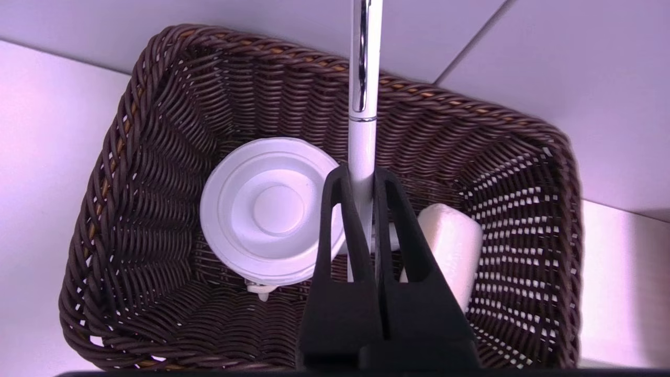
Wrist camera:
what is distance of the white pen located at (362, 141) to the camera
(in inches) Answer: It's about 4.6 in away.
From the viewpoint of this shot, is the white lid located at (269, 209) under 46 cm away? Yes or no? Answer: yes
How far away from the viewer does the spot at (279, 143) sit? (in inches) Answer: About 10.2 in.
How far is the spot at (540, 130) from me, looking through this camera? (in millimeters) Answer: Close to 245 mm.
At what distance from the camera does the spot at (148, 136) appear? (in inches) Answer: 8.1 in from the camera.
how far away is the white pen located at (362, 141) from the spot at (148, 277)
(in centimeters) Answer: It comes to 17.3 cm.
